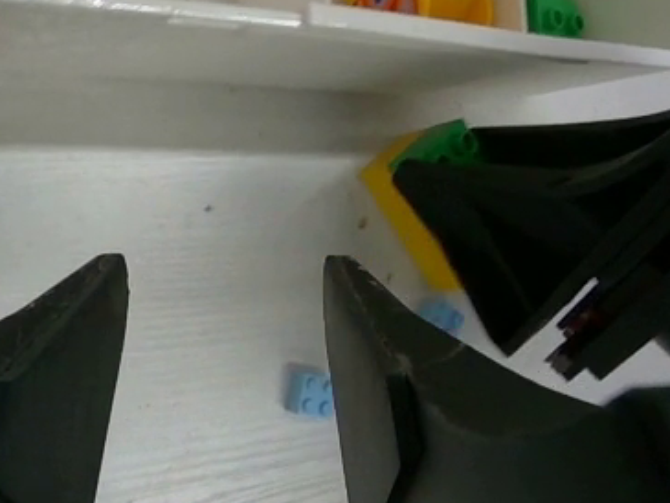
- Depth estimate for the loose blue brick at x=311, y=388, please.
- 28.1 cm or so.
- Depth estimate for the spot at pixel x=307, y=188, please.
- 29.4 cm or so.
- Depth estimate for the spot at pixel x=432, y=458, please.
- 6.8 cm or so.
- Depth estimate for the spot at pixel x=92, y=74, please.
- 24.2 cm or so.
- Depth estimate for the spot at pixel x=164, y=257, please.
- 26.1 cm or so.
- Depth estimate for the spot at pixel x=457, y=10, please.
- 27.1 cm or so.
